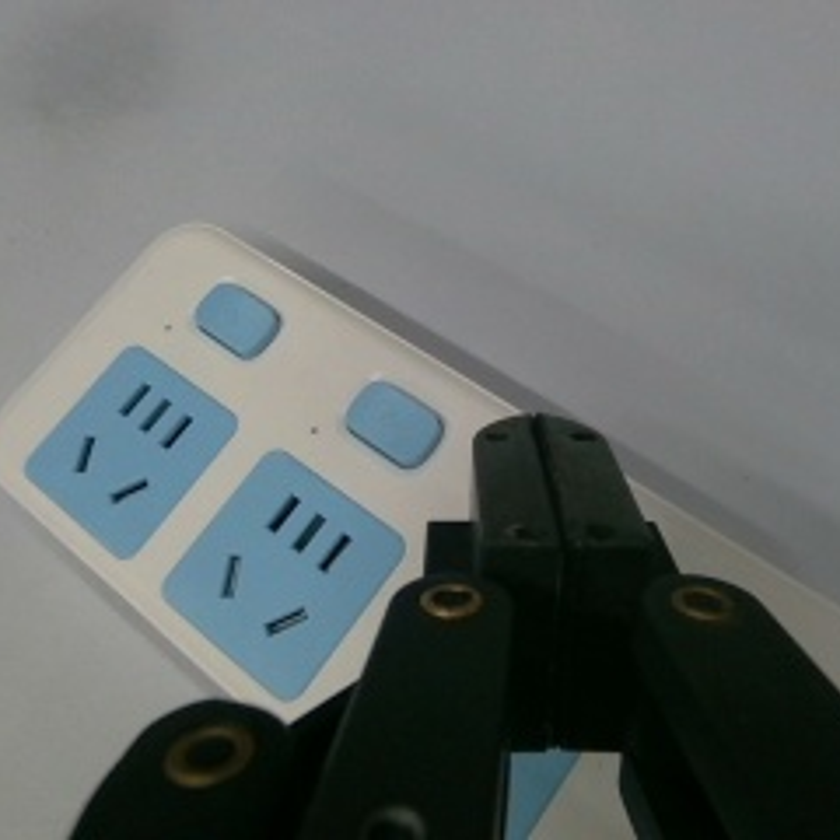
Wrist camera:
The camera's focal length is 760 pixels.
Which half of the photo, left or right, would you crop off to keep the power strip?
Right.
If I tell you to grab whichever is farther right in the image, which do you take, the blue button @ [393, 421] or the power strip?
The blue button.
